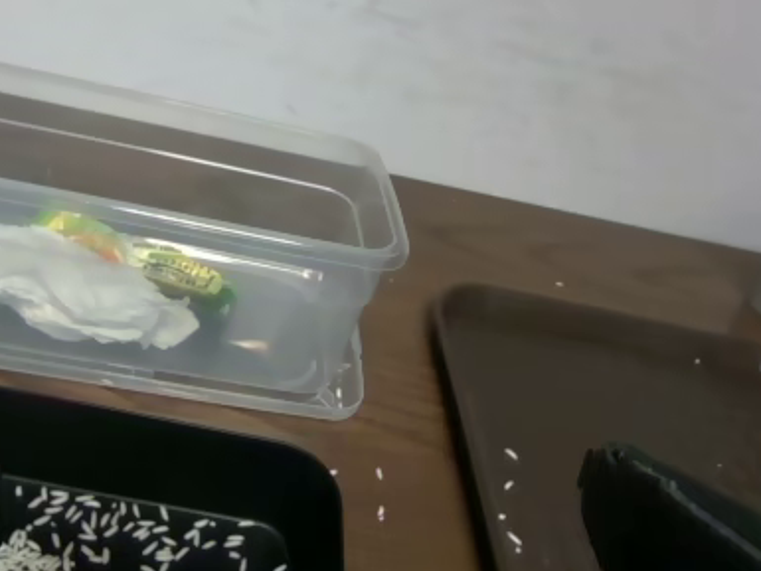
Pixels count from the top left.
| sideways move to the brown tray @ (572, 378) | 0.180 meters right. |
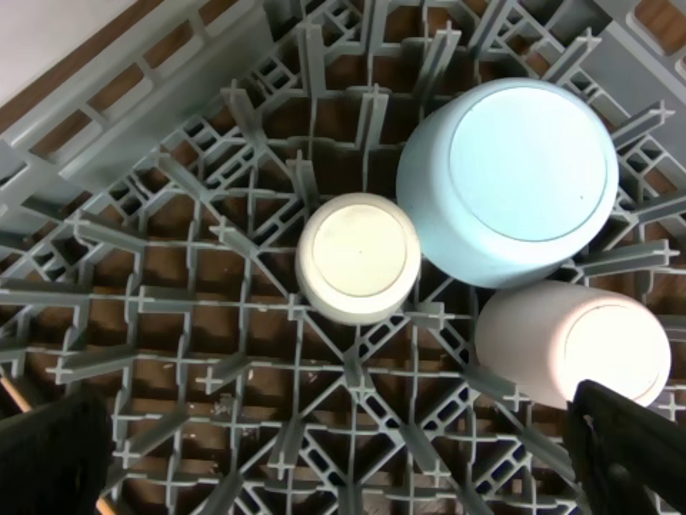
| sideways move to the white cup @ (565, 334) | 0.111 meters right. |
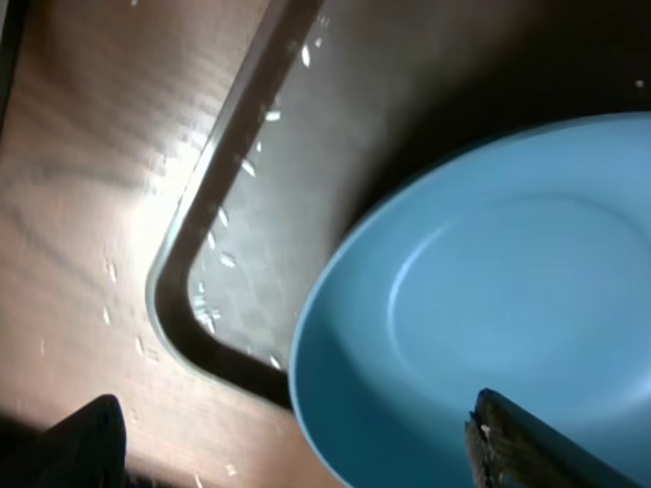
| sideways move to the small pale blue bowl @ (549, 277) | 0.113 meters right. |
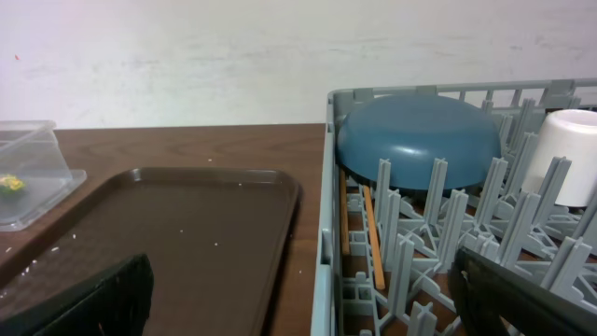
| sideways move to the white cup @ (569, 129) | 0.267 meters right. |
